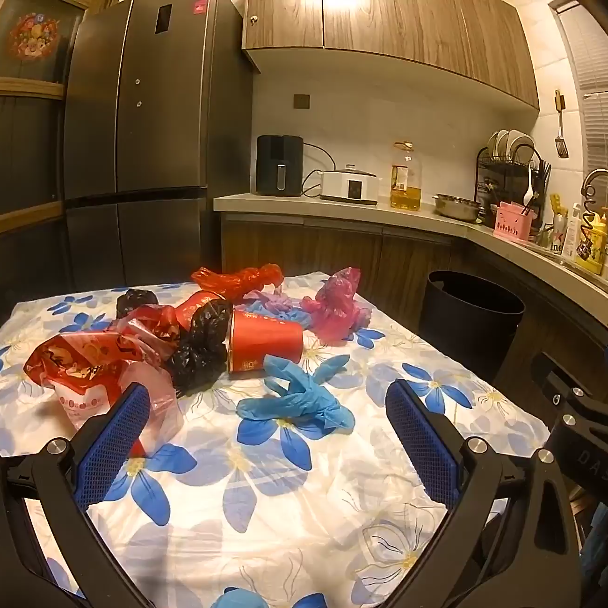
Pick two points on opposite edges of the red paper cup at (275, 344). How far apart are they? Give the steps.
True span ≈ 8.4 cm
Edge pixels: (230, 341), (302, 346)
Apparent span = √((302 - 230)² + (346 - 341)²) = 72 px
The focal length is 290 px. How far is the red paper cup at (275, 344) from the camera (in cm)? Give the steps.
Distance = focal length × true span / apparent span = 290 × 8.4 / 72 = 33.8 cm
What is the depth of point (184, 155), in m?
0.864
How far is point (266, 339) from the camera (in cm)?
32.6
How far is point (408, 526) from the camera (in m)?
0.160
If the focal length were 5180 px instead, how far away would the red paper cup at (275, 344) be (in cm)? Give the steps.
Distance = focal length × true span / apparent span = 5180 × 8.4 / 72 = 604.3 cm
